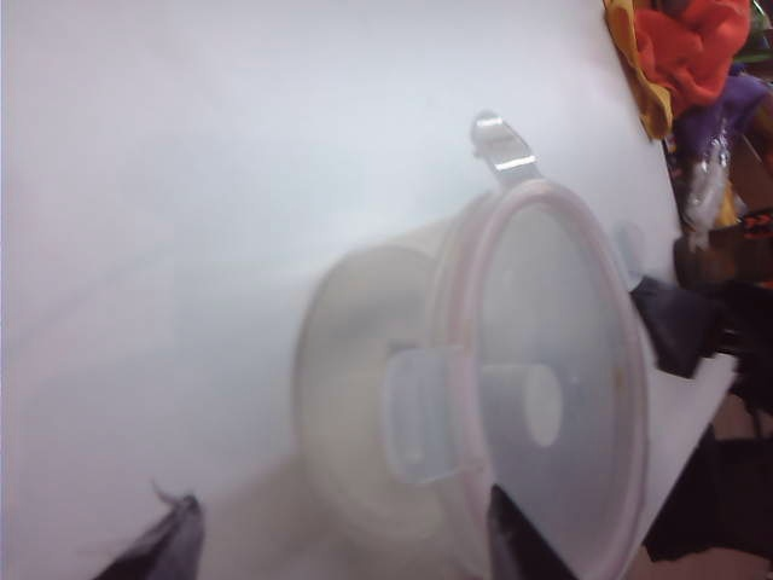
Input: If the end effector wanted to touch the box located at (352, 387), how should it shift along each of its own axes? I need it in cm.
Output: 1.1 left; 7.0 down; 12.0 forward
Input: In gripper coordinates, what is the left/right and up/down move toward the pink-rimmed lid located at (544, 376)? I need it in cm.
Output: 6.8 right; 5.8 down
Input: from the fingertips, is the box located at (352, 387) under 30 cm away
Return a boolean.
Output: true
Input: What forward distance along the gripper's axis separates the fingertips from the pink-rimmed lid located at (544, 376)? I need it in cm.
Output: 11.3
